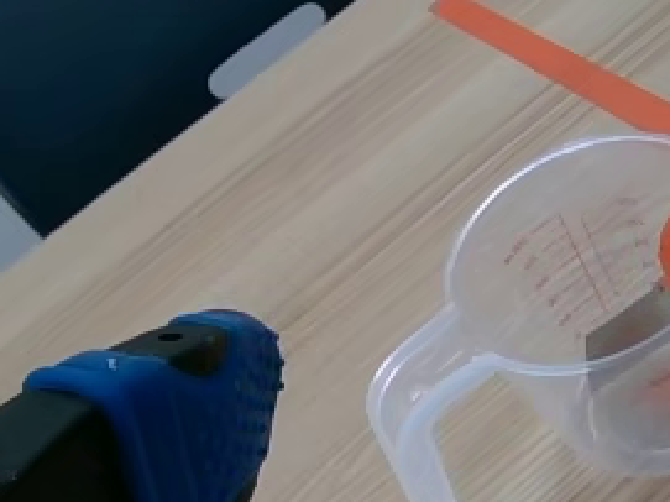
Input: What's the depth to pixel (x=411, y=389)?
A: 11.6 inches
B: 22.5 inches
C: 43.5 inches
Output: A
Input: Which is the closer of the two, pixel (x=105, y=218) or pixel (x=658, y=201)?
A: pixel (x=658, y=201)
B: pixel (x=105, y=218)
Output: A
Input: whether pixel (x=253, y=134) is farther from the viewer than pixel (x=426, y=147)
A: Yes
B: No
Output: A
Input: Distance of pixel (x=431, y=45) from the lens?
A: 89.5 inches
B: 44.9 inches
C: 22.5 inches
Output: C
